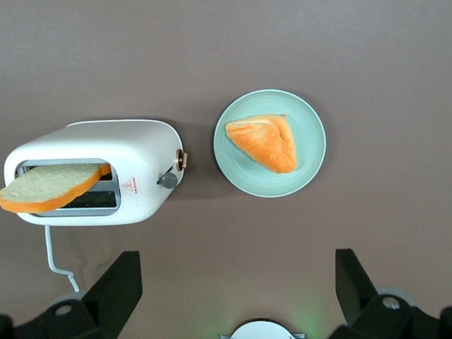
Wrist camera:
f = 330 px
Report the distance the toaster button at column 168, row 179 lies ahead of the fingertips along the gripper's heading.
12.7 inches
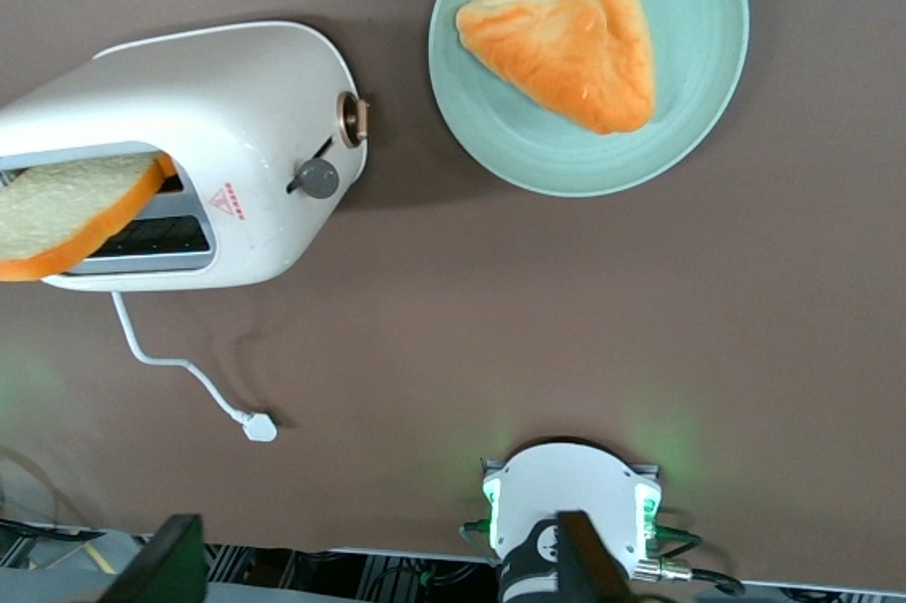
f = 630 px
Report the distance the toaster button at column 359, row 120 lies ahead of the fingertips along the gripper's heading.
11.8 inches
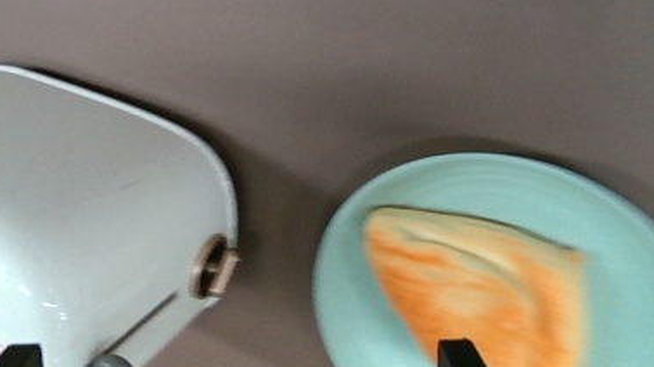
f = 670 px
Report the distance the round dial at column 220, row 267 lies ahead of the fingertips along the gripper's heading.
8.9 inches
